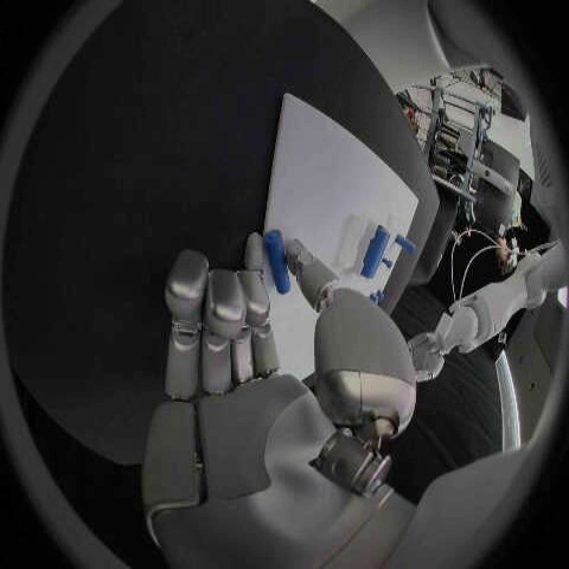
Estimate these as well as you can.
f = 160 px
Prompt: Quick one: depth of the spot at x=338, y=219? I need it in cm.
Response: 17.1 centimeters

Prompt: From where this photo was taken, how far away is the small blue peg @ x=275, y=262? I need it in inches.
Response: 5.4 inches

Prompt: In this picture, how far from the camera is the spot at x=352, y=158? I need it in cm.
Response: 14.0 centimeters

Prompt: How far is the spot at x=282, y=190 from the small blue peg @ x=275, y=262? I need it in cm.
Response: 5.0 centimeters

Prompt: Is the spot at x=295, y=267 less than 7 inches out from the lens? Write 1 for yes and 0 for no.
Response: 1

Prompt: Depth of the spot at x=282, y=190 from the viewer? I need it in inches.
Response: 4.8 inches

